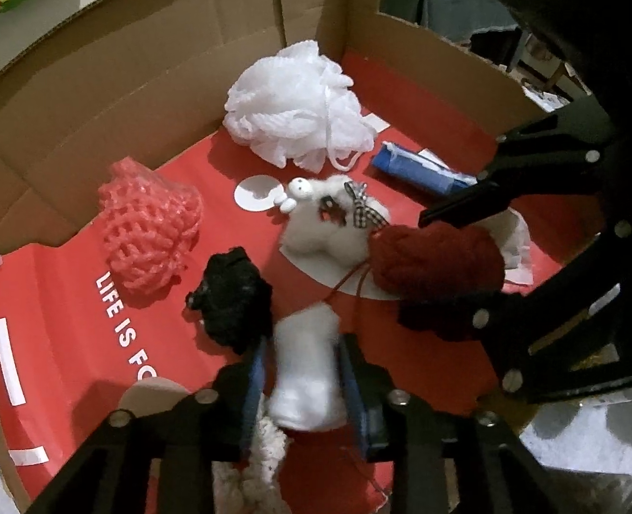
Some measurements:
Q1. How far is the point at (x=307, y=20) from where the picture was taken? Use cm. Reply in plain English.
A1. The point at (x=307, y=20) appears at a camera distance of 17.5 cm.

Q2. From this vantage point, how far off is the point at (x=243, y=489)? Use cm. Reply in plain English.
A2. The distance from the camera to the point at (x=243, y=489) is 8.6 cm.

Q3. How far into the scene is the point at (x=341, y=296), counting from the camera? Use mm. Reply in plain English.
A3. The point at (x=341, y=296) appears at a camera distance of 150 mm.

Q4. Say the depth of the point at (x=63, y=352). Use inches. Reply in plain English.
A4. The point at (x=63, y=352) has a depth from the camera of 4.7 in.

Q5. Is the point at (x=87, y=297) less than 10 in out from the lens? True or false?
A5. True.

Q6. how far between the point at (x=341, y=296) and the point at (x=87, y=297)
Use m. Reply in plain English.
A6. The distance of the point at (x=341, y=296) from the point at (x=87, y=297) is about 0.163 m.

